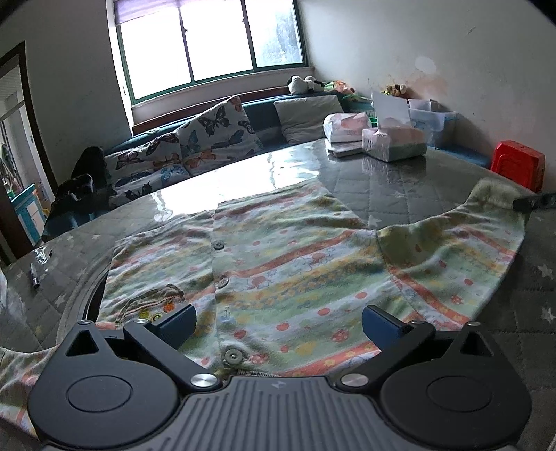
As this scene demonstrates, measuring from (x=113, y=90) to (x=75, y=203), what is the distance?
39.47 inches

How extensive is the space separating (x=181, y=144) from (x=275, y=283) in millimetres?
1716

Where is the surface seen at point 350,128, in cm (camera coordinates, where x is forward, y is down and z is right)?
(57.2, -28.4, 17.3)

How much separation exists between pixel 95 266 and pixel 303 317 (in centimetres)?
31.6

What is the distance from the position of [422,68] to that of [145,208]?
79.37 inches

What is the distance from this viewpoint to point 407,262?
0.225 meters

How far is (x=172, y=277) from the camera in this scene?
0.890ft

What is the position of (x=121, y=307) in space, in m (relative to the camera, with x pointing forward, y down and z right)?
(0.237, 0.068, -0.172)

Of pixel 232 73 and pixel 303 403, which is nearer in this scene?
pixel 303 403

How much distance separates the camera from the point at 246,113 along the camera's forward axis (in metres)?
1.763

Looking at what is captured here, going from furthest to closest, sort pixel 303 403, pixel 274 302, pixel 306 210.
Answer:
1. pixel 306 210
2. pixel 274 302
3. pixel 303 403

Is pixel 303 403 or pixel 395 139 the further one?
pixel 395 139

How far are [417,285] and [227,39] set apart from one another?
301.3cm

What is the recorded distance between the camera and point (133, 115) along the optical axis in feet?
6.519

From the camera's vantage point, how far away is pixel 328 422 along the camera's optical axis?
1.83 inches

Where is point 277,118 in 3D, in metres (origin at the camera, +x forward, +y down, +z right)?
(1.914, -1.020, -0.024)

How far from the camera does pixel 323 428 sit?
0.045 meters

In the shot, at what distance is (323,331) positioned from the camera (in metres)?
0.184

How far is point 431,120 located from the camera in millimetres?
1320

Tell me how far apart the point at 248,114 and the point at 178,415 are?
208.1 centimetres

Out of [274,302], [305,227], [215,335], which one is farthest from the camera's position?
[305,227]

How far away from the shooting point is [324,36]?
2.055 meters

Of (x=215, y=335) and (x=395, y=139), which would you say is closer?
(x=215, y=335)
